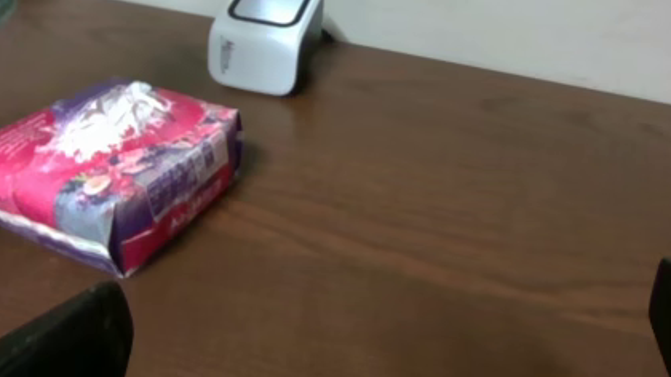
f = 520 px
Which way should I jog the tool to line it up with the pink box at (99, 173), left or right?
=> Left
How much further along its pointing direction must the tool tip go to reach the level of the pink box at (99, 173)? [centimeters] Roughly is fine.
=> 18 cm
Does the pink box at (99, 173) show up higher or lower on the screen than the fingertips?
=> Higher
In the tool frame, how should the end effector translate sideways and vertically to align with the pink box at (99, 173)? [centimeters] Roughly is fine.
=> 16 cm left, 7 cm down
